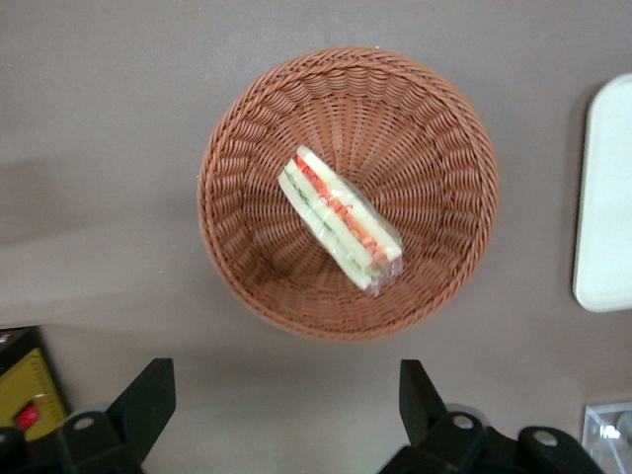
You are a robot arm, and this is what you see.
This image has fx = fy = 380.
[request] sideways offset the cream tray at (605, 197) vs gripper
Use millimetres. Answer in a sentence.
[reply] Laterally, the cream tray at (605, 197) lies away from the gripper tips by 336 millimetres right.
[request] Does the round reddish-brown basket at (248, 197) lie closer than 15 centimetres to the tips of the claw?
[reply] No.
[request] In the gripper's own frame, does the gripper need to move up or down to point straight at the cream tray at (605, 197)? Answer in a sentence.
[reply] In the end effector's frame, pointing straight at the cream tray at (605, 197) requires the gripper to move up.
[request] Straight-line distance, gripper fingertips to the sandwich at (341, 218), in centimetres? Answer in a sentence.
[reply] The sandwich at (341, 218) lies roughly 19.0 centimetres from the fingertips.
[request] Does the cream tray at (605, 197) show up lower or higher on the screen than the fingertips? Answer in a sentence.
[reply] The cream tray at (605, 197) is higher in the picture.
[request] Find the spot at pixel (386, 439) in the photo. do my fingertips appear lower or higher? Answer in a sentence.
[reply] The fingertips are higher in the photo.
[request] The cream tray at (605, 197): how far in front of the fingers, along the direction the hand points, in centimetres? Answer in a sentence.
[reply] Measured along the approach axis, the fingertips are short of the cream tray at (605, 197) by 27.5 centimetres.
